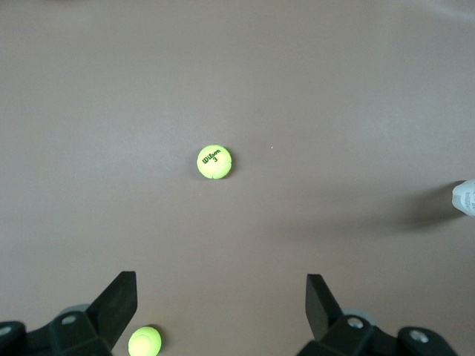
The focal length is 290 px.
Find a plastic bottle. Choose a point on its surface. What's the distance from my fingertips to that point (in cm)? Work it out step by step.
Where the fingertips would meet: pixel (221, 289), depth ~ 16.4 cm
Plastic bottle: pixel (464, 192), depth ~ 56.0 cm
Ahead = object depth - fingertip depth = 56.0 - 16.4 = 39.6 cm
Right of the fingertips ~ 45.1 cm
Down from the fingertips ~ -4.0 cm
Distance = sqrt(ahead**2 + right**2 + down**2) = sqrt(39.6**2 + 45.1**2 + (-4.0)**2) = 60.2 cm
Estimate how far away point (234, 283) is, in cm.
63.0
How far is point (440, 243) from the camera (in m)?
0.607
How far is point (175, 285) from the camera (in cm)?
63.6
